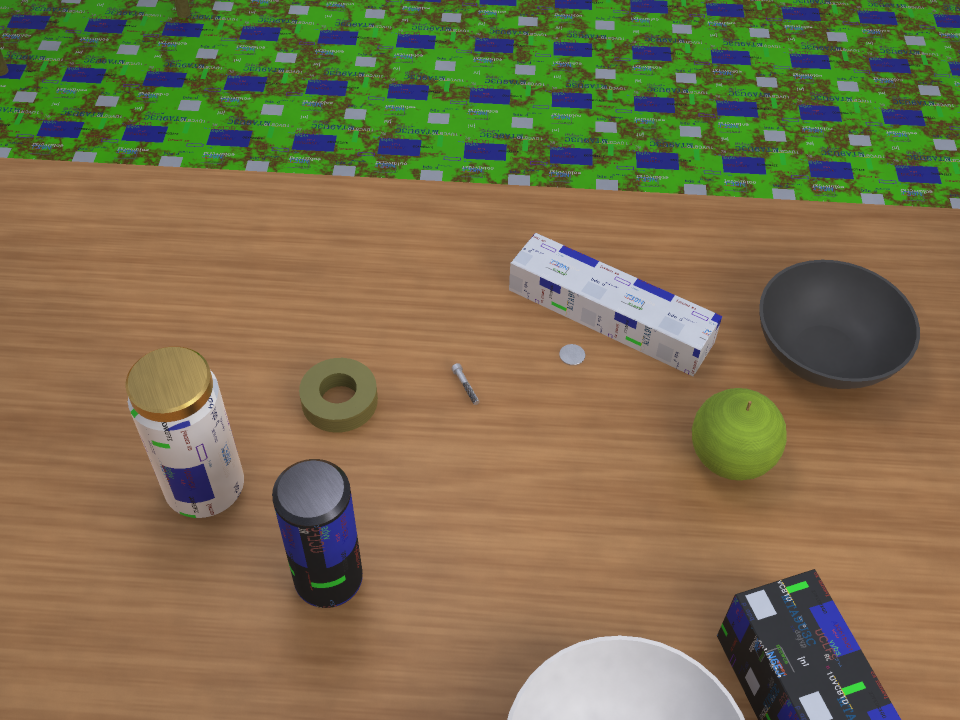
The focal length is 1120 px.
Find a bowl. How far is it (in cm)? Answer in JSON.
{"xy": [838, 324], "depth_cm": 102.5}
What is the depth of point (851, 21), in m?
2.338
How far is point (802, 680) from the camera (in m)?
0.747
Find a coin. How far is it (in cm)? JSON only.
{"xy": [572, 354], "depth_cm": 100.2}
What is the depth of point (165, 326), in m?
1.017
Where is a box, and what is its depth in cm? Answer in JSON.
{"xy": [614, 303], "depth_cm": 99.1}
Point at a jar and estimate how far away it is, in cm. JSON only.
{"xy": [185, 431], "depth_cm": 79.8}
